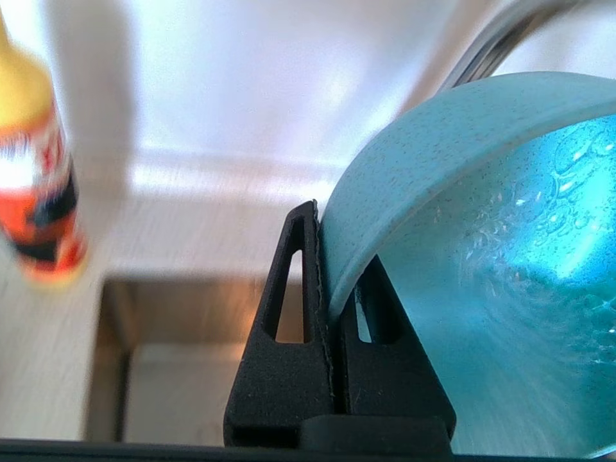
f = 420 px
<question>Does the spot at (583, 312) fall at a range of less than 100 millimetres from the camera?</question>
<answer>nope</answer>
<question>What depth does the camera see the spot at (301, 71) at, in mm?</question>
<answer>around 360 millimetres</answer>
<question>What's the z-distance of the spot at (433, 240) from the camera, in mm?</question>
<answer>around 154 millimetres</answer>
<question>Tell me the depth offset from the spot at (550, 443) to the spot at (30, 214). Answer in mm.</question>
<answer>around 129 millimetres</answer>
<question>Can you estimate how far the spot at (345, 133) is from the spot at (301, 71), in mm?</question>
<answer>around 89 millimetres</answer>
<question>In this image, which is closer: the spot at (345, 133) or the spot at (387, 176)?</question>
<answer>the spot at (387, 176)</answer>
